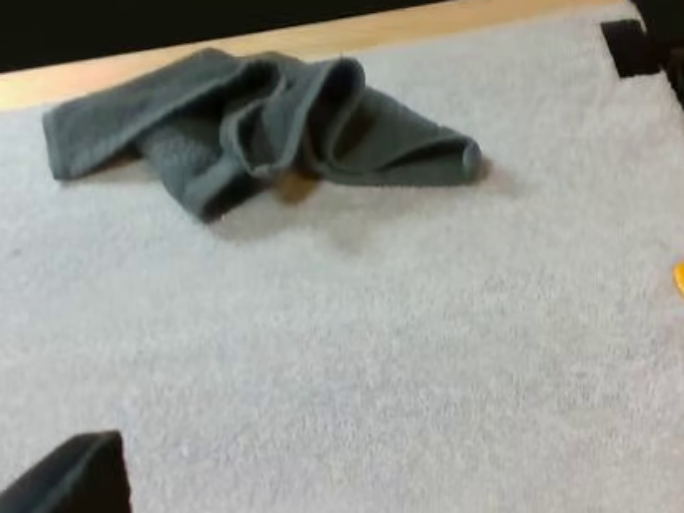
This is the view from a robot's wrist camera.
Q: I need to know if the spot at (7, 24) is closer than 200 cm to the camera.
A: Yep.
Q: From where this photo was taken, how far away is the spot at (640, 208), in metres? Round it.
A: Roughly 0.54 m.
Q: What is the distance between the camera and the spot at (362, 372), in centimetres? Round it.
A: The depth is 49 cm.
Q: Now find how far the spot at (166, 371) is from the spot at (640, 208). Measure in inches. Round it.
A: Estimated: 10 in.
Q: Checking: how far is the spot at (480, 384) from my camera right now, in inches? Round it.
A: 18 in, roughly.
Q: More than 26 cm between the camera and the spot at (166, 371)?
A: Yep.
